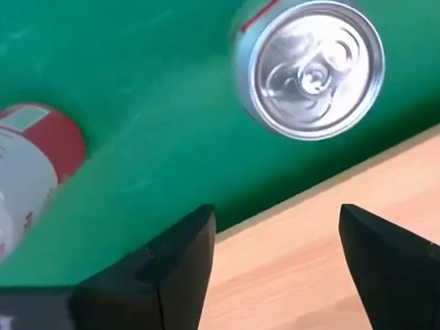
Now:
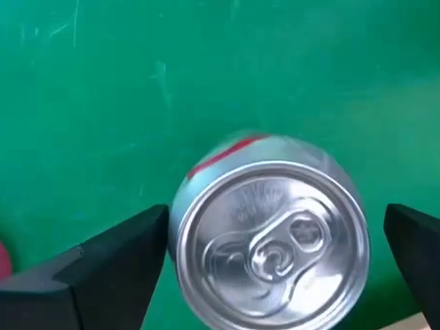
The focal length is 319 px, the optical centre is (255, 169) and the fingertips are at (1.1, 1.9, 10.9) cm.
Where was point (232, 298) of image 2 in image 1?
[291, 111]
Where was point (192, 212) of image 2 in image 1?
[257, 51]
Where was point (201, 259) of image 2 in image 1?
[266, 86]
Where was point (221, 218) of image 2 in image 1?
[276, 54]
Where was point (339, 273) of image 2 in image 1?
[364, 76]
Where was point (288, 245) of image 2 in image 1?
[326, 66]
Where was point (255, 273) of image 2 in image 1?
[305, 91]
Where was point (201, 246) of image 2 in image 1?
[264, 76]
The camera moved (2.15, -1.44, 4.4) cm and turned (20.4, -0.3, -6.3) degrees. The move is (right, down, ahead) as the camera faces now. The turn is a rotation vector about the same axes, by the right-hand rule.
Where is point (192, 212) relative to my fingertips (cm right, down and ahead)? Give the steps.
Match in image 1: (257, 51)
Lens distortion: small
Without the rotation = (257, 51) rotated by (-20.4, 0.3, 6.3) degrees = (265, 170)
Shift in x = 265 - 192 = 73 px
Pixels from centre = 265 - 255 = 10 px
Depth = (focal length · move right - pixels from centre · move ahead) / shift = (319 · 2.15 - 10 · 4.4) / 73 = (685.85 - 44) / 73 = 641.85 / 73 = 8.8 cm
Right of the camera = (x - centre x) · depth / focal length = (192 - 255) · 8.8 / 319 = -1.7 cm
Down from the camera = (y - centre y) · depth / focal length = (212 - 169) · 8.8 / 319 = 1.2 cm
From the fingertips = (right, down, depth) - fingertips = (-1.7, 1.2, 8.8) - (1.1, 1.9, 10.9) = (-2.8, -0.7, -2.1) cm
Would closing now pinch that exact spot? maybe
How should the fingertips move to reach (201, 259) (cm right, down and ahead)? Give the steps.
Match in image 1: (266, 86)
Lens distortion: small
Without the rotation = (266, 86) rotated by (-20.4, 0.3, 6.3) degrees = (270, 203)
Shift in x = 270 - 201 = 69 px
Pixels from centre = 270 - 255 = 15 px
Depth = (focal length · move right - pixels from centre · move ahead) / shift = (319 · 2.15 - 15 · 4.4) / 69 = (685.85 - 66) / 69 = 619.85 / 69 = 9.0 cm
Right of the camera = (x - centre x) · depth / focal length = (201 - 255) · 9.0 / 319 = -1.5 cm
Down from the camera = (y - centre y) · depth / focal length = (259 - 169) · 9.0 / 319 = 2.5 cm
From the fingertips = (right, down, depth) - fingertips = (-1.5, 2.5, 9.0) - (1.1, 1.9, 10.9) = (-2.6, 0.6, -1.9) cm
Would closing now pinch that exact spot? maybe
